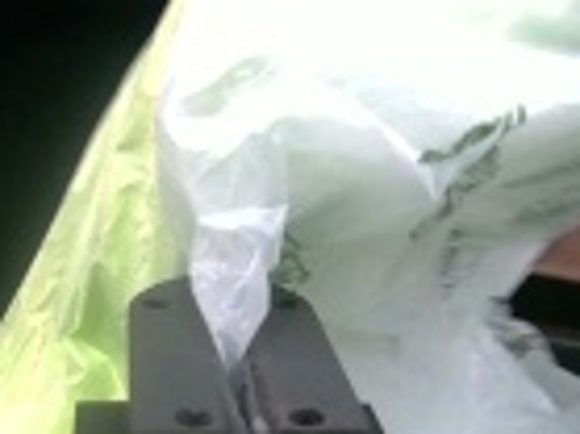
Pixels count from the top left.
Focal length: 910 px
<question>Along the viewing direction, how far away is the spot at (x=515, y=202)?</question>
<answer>Approx. 133 mm</answer>
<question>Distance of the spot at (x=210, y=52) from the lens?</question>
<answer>Approx. 132 mm</answer>
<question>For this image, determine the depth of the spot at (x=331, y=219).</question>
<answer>Approx. 125 mm</answer>
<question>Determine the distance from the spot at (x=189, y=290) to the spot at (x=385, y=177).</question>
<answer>Approx. 29 mm</answer>
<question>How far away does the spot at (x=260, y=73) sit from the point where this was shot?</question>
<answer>Approx. 126 mm</answer>
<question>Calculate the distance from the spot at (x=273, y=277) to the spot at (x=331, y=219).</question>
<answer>Approx. 11 mm</answer>
